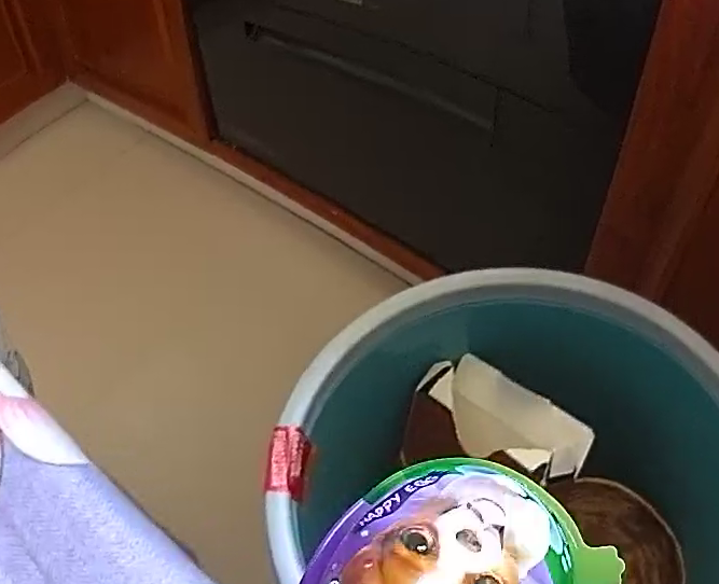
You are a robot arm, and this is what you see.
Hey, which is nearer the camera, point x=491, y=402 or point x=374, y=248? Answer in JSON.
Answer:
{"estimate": "point x=491, y=402"}
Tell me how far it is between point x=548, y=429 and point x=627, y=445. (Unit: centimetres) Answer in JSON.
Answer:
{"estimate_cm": 10}
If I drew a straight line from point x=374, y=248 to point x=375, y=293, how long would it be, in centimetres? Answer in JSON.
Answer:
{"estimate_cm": 8}
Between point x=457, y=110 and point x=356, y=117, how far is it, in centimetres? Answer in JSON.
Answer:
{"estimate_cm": 15}
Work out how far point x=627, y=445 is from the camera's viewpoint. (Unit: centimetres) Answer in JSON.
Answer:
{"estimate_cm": 36}
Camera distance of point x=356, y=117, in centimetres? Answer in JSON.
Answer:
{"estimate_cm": 73}
